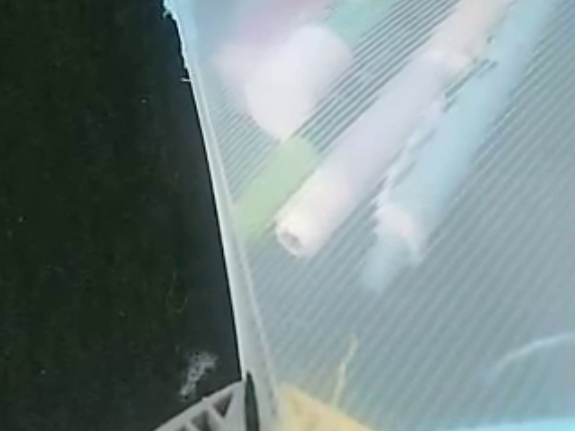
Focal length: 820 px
[request] What's the 3D distance the spot at pixel x=514, y=190 to the spot at pixel x=516, y=47 (cm)? No need to be exact. Just the number.
[reply] 5
[request] closest to cam between the spot at pixel x=480, y=109 and the spot at pixel x=121, y=392?
[reply] spot at pixel x=480, y=109
[request] Where along the depth axis is the spot at pixel x=60, y=320, counting from the camera (cm)? No need to be exact. Just the number.
[reply] 26
[request] Looking at this photo, what's the depth of the spot at pixel x=154, y=159 (cm)? No need to be exact. Just the number.
[reply] 26
[request] Length of the straight line joining the spot at pixel x=60, y=320 and the spot at pixel x=154, y=159 (cm)? No need to be exact. Just the number.
[reply] 6
